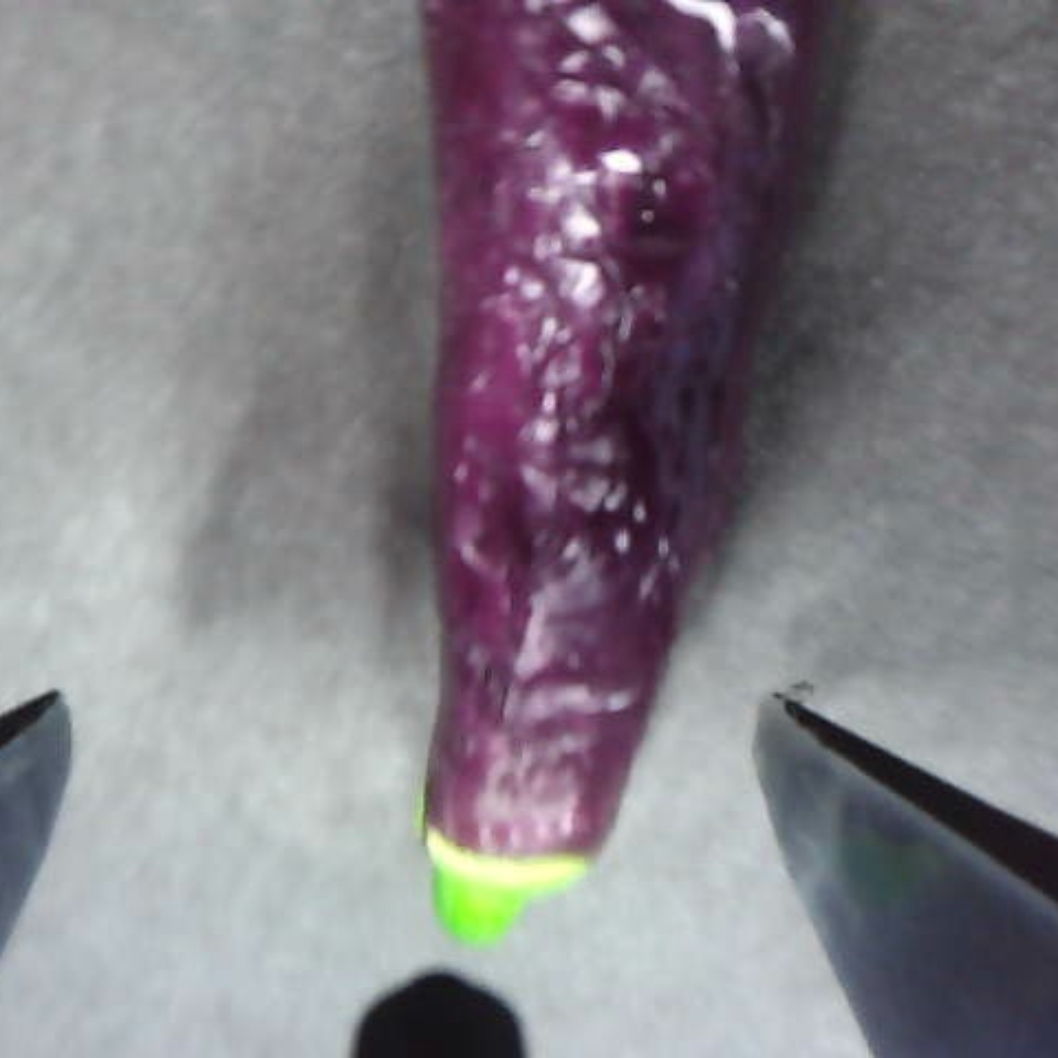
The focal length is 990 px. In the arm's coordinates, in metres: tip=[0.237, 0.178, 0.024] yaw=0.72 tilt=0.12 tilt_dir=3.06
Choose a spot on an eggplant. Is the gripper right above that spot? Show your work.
Eggplant: at (616, 137)
Where the gripper would land: (424, 718)
Error right in the image: about 0.018 m
Error up in the image: about 0.071 m
Image right, in the arm's axes = (cos(yaw), sin(yaw)) = (cos(0.72), sin(0.72)) = (0.752, 0.659)
Image up, in the arm's axes = (-sin(yaw), cos(yaw)) = (-0.659, 0.752)
Move = error right * image right + error up * image up = 0.018 * (0.752, 0.659) + 0.071 * (-0.659, 0.752) = (-0.033, 0.065) m
Target = tip + move = (0.237, 0.178) + (-0.033, 0.065) = (0.204, 0.243) m
Length of the move = sqrt((-0.033)^2 + 0.065^2) = 0.073 m
Lined up (within 0.02 m)? 0.073 >= 0.02, so no
